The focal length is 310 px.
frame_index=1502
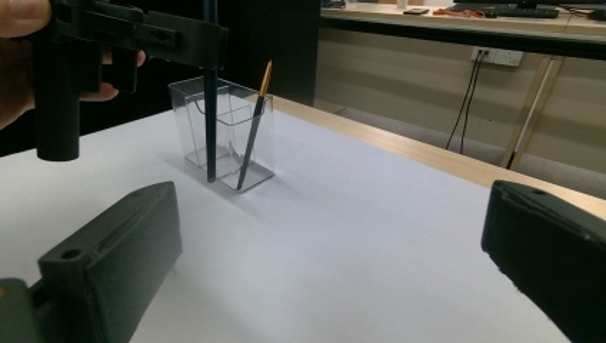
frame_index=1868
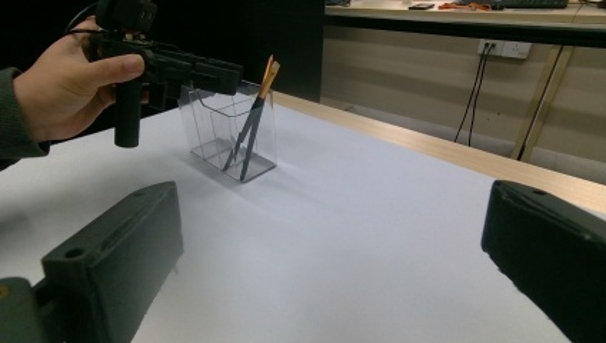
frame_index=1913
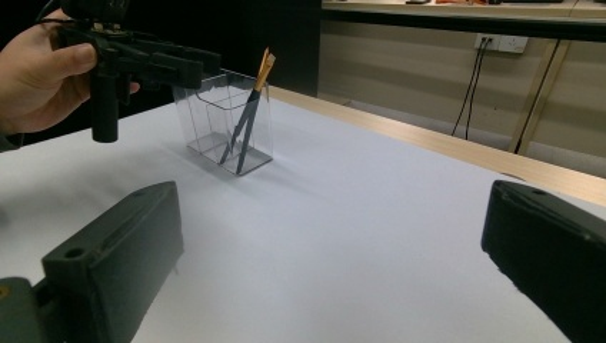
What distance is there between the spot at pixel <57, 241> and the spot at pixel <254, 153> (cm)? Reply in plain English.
The spot at pixel <254, 153> lies at a distance from the spot at pixel <57, 241> of about 21.1 centimetres.
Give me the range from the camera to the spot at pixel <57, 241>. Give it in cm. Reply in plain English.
The spot at pixel <57, 241> has a depth from the camera of 28.8 centimetres.
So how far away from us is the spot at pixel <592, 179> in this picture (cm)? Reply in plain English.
In camera coordinates, the spot at pixel <592, 179> has a depth of 37.6 centimetres.
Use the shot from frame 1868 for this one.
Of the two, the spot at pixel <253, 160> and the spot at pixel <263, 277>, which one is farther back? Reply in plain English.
Between the spot at pixel <253, 160> and the spot at pixel <263, 277>, the more distant from the lens is the spot at pixel <253, 160>.
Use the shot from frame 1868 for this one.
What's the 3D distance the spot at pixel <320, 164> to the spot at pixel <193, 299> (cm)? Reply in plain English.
distance from the spot at pixel <320, 164> to the spot at pixel <193, 299> is roughly 22.1 centimetres
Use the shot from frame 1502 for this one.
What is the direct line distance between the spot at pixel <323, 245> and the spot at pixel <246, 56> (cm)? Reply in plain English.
The straight-line distance between the spot at pixel <323, 245> and the spot at pixel <246, 56> is 91.4 centimetres.
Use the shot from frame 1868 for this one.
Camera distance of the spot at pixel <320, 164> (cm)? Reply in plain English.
The spot at pixel <320, 164> lies at roughly 39.8 centimetres from the camera.
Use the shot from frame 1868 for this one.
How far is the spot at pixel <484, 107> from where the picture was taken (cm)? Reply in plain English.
The camera depth at the spot at pixel <484, 107> is 134.0 centimetres.
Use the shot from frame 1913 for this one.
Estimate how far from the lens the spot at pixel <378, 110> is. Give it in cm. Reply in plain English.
From the look of it, the spot at pixel <378, 110> is 166.1 centimetres from the camera.
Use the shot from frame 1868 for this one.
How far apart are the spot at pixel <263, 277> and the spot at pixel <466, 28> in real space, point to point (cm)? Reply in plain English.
distance from the spot at pixel <263, 277> to the spot at pixel <466, 28> is roughly 99.8 centimetres
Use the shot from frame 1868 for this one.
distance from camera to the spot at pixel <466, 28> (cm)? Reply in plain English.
In camera coordinates, the spot at pixel <466, 28> has a depth of 92.6 centimetres.
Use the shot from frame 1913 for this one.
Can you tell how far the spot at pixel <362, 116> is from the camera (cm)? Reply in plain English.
The photo places the spot at pixel <362, 116> at a depth of 55.5 centimetres.
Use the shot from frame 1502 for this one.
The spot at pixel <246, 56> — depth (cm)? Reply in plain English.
Measured from the camera, the spot at pixel <246, 56> is 105.0 centimetres away.
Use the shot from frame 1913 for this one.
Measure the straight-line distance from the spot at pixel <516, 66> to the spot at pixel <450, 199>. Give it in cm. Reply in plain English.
A straight line from the spot at pixel <516, 66> to the spot at pixel <450, 199> would be 120.1 centimetres long.
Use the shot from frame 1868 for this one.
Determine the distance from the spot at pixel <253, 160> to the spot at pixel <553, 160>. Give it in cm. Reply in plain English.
As the crow flies, the spot at pixel <253, 160> to the spot at pixel <553, 160> is 142.6 centimetres.
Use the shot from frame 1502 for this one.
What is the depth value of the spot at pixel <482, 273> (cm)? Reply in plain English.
The camera is separated from the spot at pixel <482, 273> by 25.8 centimetres.
